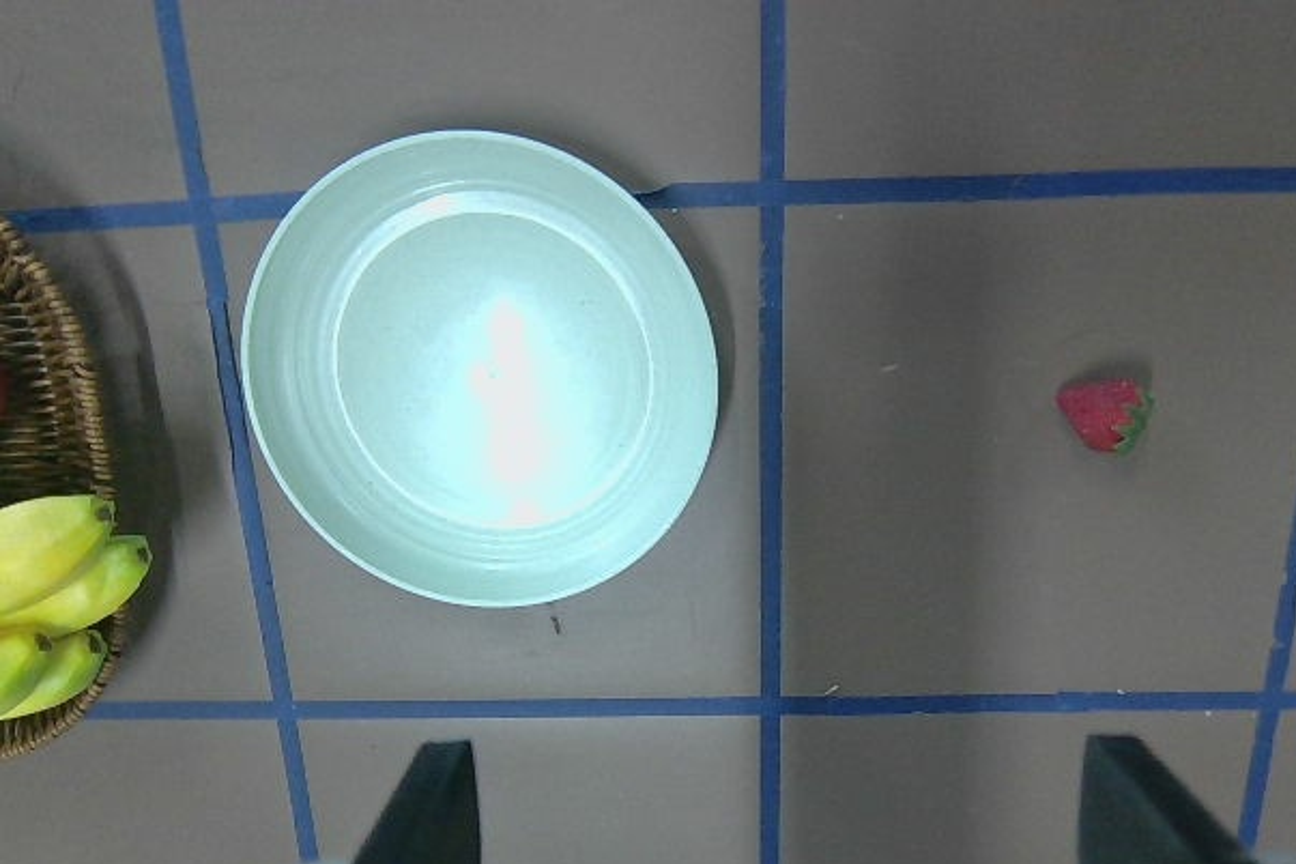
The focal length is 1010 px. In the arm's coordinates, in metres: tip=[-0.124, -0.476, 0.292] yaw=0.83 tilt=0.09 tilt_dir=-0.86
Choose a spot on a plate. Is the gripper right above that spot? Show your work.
Plate: at (480, 355)
Going straight down, the gripper lands at: (753, 404)
Offset right in the image ≈ -0.116 m
Offset up in the image ≈ 0.024 m
Image right, in the arm's axes = (cos(yaw), sin(yaw)) = (cos(0.83), sin(0.83)) = (0.675, 0.738)
Image up, in the arm's axes = (-sin(yaw), cos(yaw)) = (-0.738, 0.675)
Move = offset right × image right + offset up × image up = -0.116 × (0.675, 0.738) + 0.024 × (-0.738, 0.675) = (-0.096, -0.069) m
Goal = tip + move = (-0.124, -0.476) + (-0.096, -0.069) = (-0.220, -0.545) m
Length of the move = √((-0.096)² + (-0.069)²) = 0.118 m
Lined up (within 0.02 m)? 0.118 ≥ 0.02, so no
